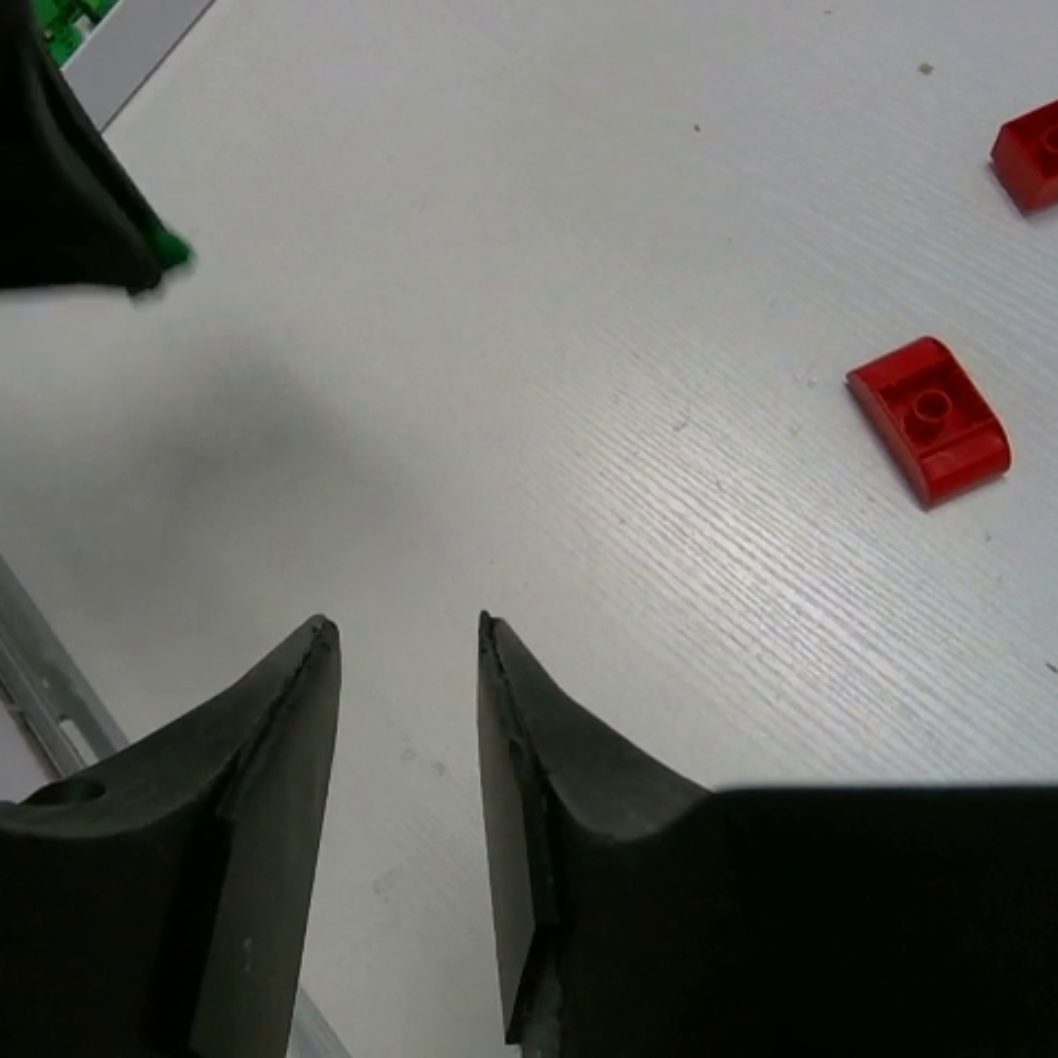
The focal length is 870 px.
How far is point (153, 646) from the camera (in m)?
0.43
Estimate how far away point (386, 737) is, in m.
0.38
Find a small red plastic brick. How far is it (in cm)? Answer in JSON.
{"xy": [951, 446], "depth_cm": 32.4}
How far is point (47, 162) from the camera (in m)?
0.24
